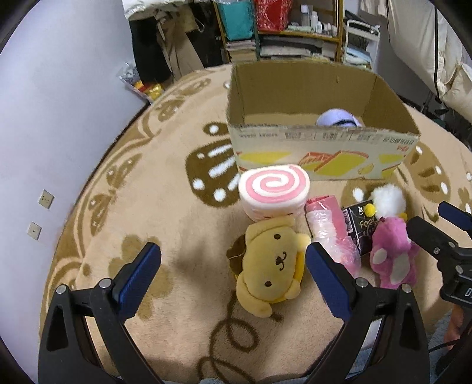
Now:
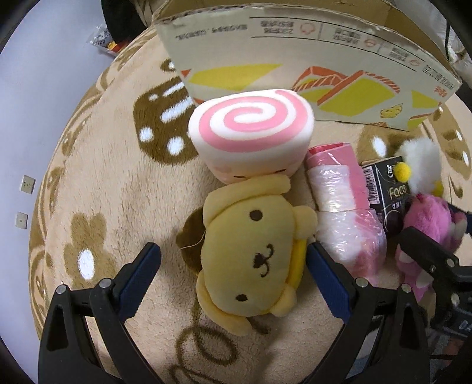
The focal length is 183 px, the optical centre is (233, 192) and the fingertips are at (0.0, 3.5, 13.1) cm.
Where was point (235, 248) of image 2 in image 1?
[265, 254]
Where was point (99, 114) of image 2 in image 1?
[150, 158]
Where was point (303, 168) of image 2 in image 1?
[304, 212]
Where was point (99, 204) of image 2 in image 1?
[154, 229]
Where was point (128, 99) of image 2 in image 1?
[178, 152]
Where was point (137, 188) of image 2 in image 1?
[190, 221]
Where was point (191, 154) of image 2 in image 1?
[231, 201]
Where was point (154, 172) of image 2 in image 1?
[204, 211]
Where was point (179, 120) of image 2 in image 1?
[222, 176]
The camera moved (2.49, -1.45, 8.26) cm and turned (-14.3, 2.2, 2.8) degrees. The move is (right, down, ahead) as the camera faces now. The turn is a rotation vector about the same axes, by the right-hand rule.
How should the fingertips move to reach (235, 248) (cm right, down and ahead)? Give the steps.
In image 1: (265, 254)
Lens distortion: too large to triangulate
Estimated depth ≈ 9.1 cm
Right of the camera = (x - centre x) × depth / focal length = (235 - 233) × 9.1 / 183 = 0.1 cm
Down from the camera = (y - centre y) × depth / focal length = (248 - 192) × 9.1 / 183 = 2.8 cm
Offset = (right, down, depth) - fingertips = (0.1, 2.8, 9.1) - (0.0, 3.5, 13.1) = (0.1, -0.7, -4.0) cm
Between the fingers? maybe
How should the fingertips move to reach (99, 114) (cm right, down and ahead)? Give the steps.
In image 1: (150, 158)
Lens distortion: too large to triangulate
Estimated depth ≈ 18.8 cm
Right of the camera ≈ -18.8 cm
Down from the camera ≈ -11.0 cm
Offset = (right, down, depth) - fingertips = (-18.8, -11.0, 18.8) - (0.0, 3.5, 13.1) = (-18.8, -14.5, 5.7) cm
Between the fingers? no
